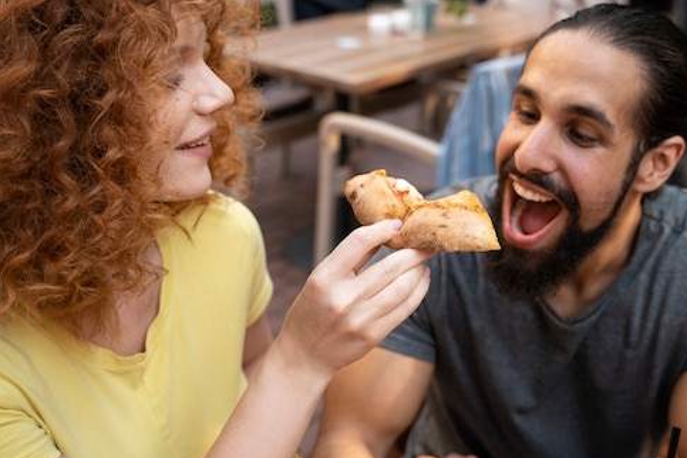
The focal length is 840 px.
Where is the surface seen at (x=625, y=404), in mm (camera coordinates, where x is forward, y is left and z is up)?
(1786, -610, -380)

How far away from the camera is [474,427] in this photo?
1.91 m

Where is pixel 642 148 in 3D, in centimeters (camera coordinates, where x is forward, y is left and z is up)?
(177, -64, 17)

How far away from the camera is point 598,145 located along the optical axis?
67.8 inches

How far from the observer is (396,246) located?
129 centimetres

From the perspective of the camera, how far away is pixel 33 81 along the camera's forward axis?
1213mm

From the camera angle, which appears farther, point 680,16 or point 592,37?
point 680,16

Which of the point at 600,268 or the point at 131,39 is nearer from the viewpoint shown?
the point at 131,39

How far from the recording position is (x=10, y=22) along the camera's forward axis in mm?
1181

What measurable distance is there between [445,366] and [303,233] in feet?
11.8

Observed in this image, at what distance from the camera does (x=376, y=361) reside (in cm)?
180

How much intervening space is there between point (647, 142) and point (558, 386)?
56 centimetres

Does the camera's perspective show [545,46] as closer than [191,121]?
No

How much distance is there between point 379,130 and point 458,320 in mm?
1966

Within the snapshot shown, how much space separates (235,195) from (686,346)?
1.04 m

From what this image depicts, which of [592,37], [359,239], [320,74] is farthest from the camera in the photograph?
[320,74]

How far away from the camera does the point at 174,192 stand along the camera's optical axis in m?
1.41

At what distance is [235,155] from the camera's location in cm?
181

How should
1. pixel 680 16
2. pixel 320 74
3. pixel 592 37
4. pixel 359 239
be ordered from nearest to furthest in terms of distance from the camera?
pixel 359 239 → pixel 592 37 → pixel 320 74 → pixel 680 16

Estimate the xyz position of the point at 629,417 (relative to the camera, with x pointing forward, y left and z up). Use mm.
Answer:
(1802, -625, -412)

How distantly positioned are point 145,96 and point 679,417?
1.24 meters

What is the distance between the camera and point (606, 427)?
182 cm

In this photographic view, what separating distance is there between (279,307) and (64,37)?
3.36 meters
